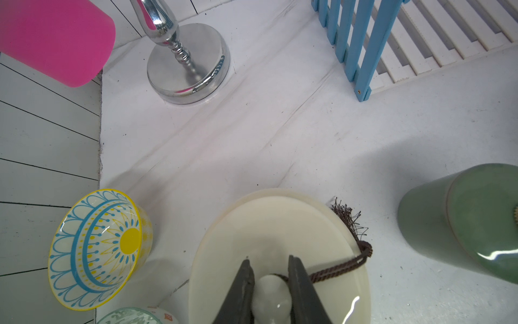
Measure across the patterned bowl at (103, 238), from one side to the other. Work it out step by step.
True size ≈ 10.5 cm
Edges: (62, 221), (128, 279)
Apparent size = √((128 − 62)² + (279 − 221)²) = 88 px
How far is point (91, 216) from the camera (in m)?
0.239
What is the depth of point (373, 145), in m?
0.240
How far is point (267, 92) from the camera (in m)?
0.285
